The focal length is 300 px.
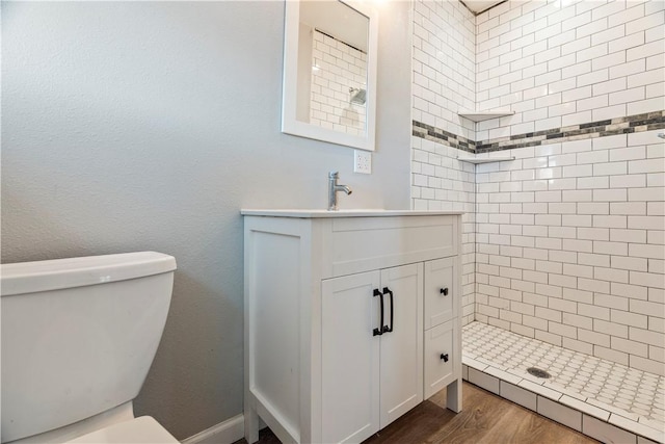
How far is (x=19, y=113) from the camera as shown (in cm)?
83

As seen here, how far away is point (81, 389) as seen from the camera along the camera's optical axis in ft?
2.29

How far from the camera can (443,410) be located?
1474 mm

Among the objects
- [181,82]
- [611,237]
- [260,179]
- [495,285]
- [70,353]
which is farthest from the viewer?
[495,285]

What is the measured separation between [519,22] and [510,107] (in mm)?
602

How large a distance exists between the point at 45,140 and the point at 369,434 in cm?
139

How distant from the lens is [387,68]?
1.80 meters

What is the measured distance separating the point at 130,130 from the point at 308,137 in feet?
2.31

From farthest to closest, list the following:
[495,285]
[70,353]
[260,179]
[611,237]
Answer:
1. [495,285]
2. [611,237]
3. [260,179]
4. [70,353]

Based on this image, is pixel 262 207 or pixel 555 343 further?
pixel 555 343

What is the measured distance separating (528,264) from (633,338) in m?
0.65

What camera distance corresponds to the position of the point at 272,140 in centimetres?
132

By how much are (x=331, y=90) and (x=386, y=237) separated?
0.86 meters

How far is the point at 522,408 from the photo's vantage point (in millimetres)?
1487

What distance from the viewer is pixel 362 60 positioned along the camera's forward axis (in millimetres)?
1667

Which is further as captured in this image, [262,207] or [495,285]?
[495,285]

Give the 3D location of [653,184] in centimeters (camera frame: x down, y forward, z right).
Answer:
(-21, 170, 180)

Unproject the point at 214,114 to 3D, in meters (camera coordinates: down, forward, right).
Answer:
(-0.41, 1.17, -0.45)

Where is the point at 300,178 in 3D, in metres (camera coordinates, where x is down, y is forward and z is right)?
(-0.20, 1.41, -0.15)

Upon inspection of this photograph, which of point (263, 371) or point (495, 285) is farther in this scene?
point (495, 285)

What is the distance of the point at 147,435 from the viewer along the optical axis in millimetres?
659

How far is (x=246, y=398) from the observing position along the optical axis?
4.06 feet

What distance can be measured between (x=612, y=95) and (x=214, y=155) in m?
2.29
